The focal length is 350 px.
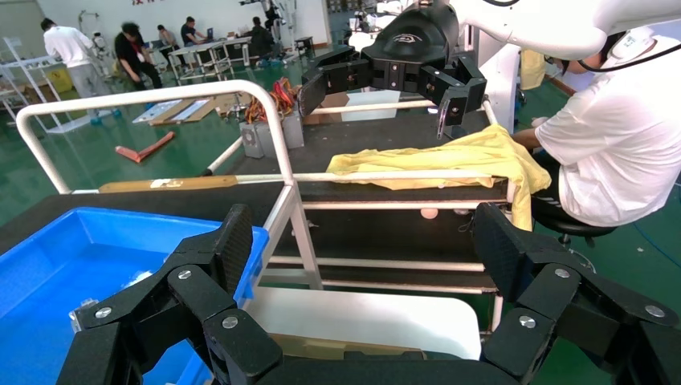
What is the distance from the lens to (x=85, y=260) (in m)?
0.585

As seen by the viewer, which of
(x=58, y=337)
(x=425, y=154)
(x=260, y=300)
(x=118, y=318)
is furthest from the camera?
(x=425, y=154)

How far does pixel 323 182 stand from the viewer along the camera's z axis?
1211 millimetres

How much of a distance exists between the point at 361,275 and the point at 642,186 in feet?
3.025

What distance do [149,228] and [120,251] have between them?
81mm

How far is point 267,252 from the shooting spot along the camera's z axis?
61.7 cm

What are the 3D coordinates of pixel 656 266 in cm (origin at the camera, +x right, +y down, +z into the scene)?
(140.6, 31.2, 154.5)

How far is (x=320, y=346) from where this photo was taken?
684 millimetres

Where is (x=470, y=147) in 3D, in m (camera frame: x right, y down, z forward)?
(0.428, -0.165, 1.159)

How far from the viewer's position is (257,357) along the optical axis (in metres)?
0.076

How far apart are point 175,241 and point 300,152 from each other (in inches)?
34.97

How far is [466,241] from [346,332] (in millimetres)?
856

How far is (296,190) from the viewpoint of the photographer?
2.717 ft

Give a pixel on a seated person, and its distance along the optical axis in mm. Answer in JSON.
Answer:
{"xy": [618, 152], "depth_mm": 971}

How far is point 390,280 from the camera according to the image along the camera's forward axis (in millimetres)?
1314

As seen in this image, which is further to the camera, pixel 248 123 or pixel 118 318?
pixel 248 123

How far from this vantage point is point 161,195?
82.5 cm

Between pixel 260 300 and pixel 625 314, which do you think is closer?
pixel 625 314
